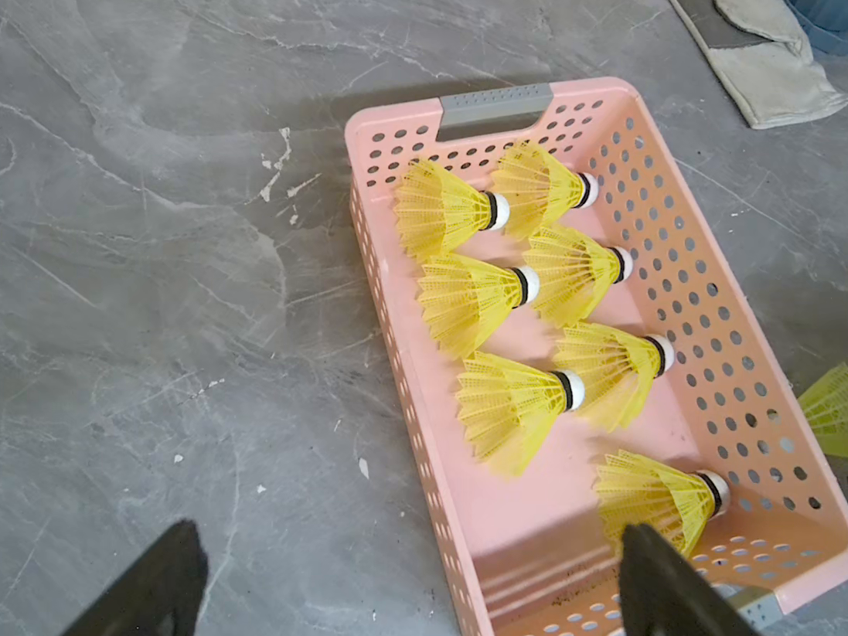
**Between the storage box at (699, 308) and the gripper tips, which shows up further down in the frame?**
the gripper tips

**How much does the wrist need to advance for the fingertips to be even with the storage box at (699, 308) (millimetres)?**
approximately 223 millimetres

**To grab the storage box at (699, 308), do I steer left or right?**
right

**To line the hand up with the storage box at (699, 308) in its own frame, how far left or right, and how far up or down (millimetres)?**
193 millimetres right, 90 millimetres down

